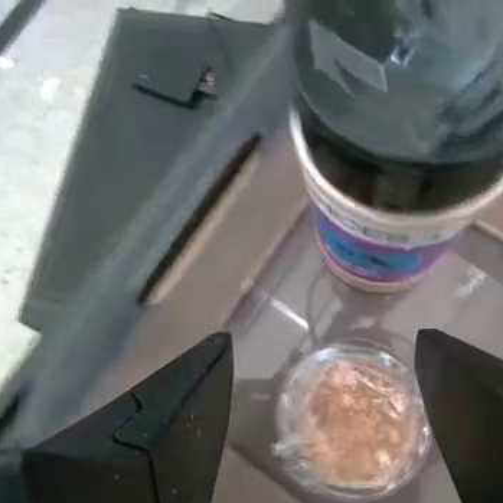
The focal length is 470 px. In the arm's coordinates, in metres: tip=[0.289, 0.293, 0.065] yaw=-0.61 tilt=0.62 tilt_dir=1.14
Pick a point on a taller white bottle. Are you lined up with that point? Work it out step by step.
Taller white bottle: at (389, 216)
Spot straight below the gripper: (329, 361)
Error right in the image: about 0.015 m
Error up in the image: about 0.020 m
Image right, in the arm's axes = (cos(yaw), sin(yaw)) = (cos(-0.61), sin(-0.61)) = (0.820, -0.573)
Image up, in the arm's axes = (-sin(yaw), cos(yaw)) = (0.573, 0.820)
Move = error right * image right + error up * image up = 0.015 * (0.820, -0.573) + 0.020 * (0.573, 0.820) = (0.024, 0.008) m
Goal = tip + move = (0.289, 0.293) + (0.024, 0.008) = (0.313, 0.301) m
Distance to move = sqrt(0.024^2 + 0.008^2) = 0.025 m
Lined up (within 0.02 m)? 0.025 >= 0.02, so no
